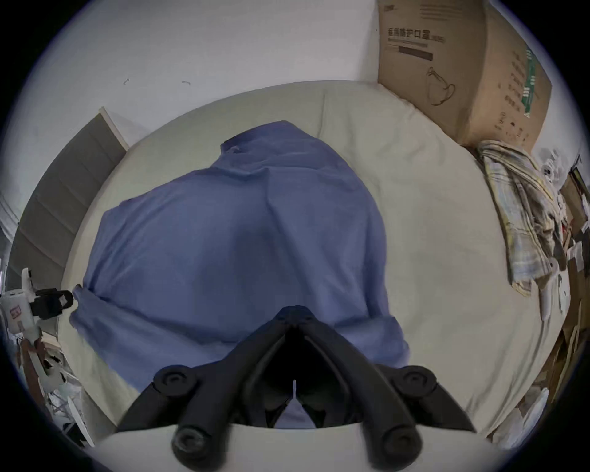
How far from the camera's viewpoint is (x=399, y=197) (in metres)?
0.21

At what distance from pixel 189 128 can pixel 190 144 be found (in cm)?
17.7

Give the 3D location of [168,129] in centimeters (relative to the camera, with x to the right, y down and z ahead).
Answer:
(-57.1, -47.9, 55.2)

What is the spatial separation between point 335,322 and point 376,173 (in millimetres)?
212

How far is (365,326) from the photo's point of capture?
0.14 m

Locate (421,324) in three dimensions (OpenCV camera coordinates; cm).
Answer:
(12.7, 8.9, 13.1)

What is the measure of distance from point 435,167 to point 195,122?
2.393ft

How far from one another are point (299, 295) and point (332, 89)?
0.68 metres

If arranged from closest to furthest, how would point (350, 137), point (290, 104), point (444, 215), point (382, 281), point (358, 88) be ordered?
point (382, 281), point (444, 215), point (350, 137), point (290, 104), point (358, 88)

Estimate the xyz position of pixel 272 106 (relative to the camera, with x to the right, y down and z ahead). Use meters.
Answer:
(-0.066, -0.381, 0.421)

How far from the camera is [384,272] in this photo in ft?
0.53

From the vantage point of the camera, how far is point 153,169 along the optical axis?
1.177 ft

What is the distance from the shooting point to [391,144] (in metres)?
0.27

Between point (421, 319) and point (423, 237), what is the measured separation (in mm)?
97

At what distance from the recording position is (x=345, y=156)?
0.26 metres

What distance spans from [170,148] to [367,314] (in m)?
0.63

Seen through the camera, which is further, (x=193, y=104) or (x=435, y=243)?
(x=193, y=104)

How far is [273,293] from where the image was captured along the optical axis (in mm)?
164

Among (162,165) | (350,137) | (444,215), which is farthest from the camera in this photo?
(162,165)

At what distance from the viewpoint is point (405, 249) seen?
0.17 m

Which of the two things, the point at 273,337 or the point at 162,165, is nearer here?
the point at 273,337

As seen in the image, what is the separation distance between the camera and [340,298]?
150 millimetres

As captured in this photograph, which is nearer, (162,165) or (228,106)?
(162,165)
